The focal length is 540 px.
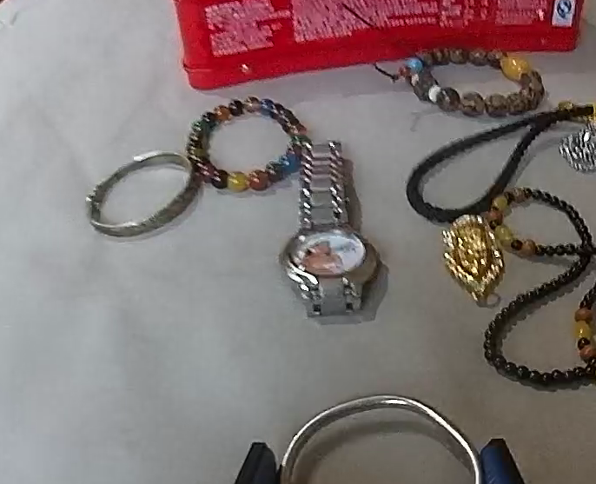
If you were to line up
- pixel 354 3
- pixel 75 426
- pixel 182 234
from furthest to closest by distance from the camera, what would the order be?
1. pixel 354 3
2. pixel 182 234
3. pixel 75 426

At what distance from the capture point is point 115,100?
0.949 feet

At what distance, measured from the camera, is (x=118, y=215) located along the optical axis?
210 mm

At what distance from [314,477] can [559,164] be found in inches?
6.46

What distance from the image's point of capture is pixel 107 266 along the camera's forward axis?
0.616ft

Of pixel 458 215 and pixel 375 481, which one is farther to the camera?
pixel 458 215

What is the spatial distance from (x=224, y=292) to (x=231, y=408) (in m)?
0.043

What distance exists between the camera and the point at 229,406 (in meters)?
0.140

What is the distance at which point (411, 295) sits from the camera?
16.2 centimetres

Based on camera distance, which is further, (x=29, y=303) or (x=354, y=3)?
(x=354, y=3)

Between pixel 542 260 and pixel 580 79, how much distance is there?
6.32 inches

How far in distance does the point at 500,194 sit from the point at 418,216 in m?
0.035

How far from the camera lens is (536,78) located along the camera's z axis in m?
0.249

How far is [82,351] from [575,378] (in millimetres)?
151

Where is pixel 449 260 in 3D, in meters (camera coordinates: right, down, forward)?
(0.049, 0.005, 0.168)

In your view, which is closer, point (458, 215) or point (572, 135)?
point (458, 215)

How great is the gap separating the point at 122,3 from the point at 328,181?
36.7cm

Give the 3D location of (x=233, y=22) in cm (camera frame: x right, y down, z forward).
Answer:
(-3.6, -11.4, 25.9)

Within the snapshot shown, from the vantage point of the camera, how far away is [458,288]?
161 millimetres

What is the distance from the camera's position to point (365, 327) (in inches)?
6.09

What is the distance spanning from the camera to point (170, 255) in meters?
0.188

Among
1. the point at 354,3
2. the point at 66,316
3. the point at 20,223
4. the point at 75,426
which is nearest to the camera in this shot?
the point at 75,426

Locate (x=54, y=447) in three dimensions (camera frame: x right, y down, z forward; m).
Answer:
(-0.073, 0.056, 0.136)
